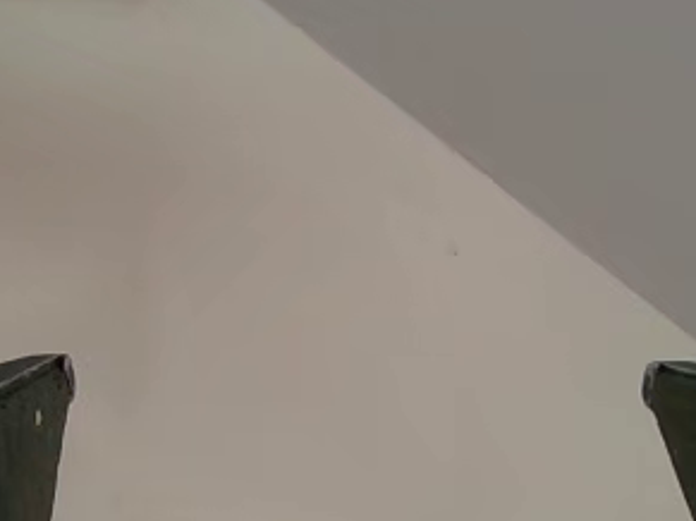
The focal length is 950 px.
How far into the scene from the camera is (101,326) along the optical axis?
0.310 metres

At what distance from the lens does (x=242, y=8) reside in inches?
18.66

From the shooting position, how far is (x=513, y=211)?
1.453ft

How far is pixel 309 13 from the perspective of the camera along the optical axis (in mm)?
494

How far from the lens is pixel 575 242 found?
0.445 m

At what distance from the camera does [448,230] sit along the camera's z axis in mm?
413

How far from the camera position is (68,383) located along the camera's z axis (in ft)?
0.351

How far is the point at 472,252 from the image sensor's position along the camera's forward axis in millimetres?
410
